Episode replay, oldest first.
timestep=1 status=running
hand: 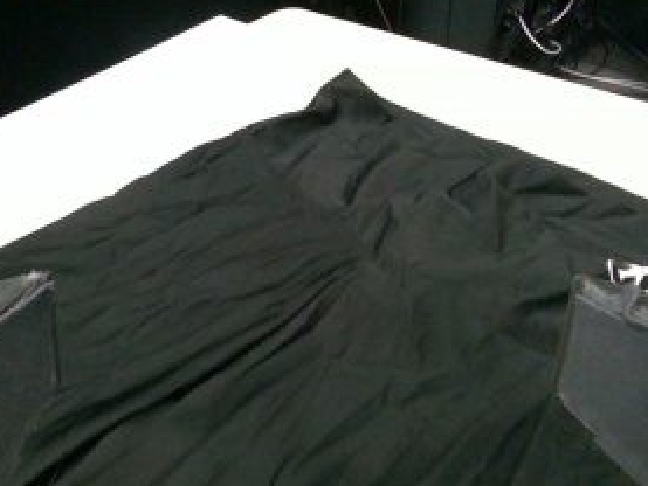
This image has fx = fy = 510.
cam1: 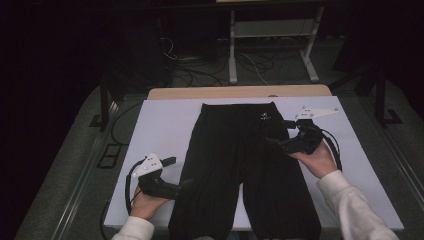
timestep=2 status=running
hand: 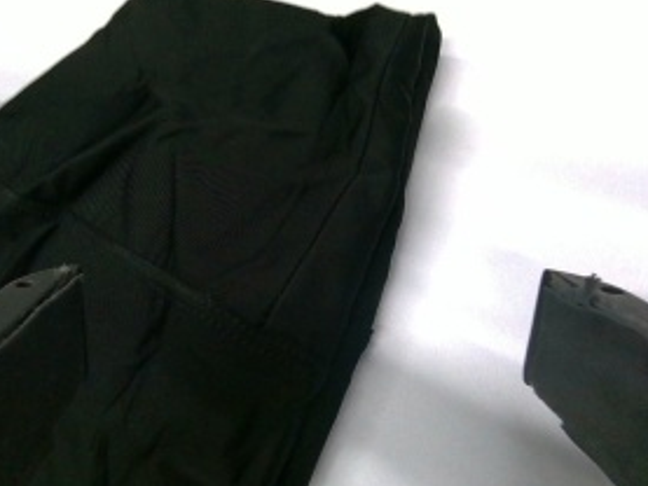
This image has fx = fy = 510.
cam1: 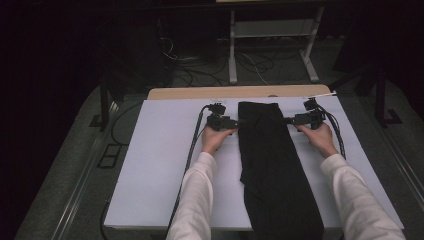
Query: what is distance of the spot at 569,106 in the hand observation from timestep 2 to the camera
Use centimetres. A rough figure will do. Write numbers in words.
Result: fifteen centimetres
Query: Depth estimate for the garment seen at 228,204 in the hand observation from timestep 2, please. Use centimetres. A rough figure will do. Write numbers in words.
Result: fourteen centimetres
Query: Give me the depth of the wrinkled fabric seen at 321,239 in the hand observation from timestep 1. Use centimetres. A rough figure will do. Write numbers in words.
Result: thirty centimetres
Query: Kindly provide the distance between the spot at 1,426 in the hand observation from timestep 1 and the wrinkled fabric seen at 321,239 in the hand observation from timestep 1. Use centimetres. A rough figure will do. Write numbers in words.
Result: twenty-four centimetres
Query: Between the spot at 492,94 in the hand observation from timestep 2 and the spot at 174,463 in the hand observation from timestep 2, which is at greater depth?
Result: the spot at 492,94 in the hand observation from timestep 2
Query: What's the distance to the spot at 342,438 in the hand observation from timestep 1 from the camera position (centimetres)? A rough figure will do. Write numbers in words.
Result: twenty-one centimetres
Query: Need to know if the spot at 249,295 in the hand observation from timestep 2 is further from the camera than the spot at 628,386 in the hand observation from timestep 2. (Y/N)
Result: Y
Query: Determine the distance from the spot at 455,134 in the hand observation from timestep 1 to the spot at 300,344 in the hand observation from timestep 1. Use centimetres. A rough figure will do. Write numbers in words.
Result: twenty centimetres
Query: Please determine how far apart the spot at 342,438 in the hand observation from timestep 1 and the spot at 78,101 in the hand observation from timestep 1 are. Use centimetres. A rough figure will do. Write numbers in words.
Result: forty-one centimetres
